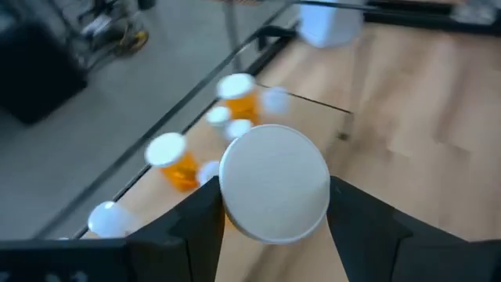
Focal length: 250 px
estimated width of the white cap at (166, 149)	47 mm
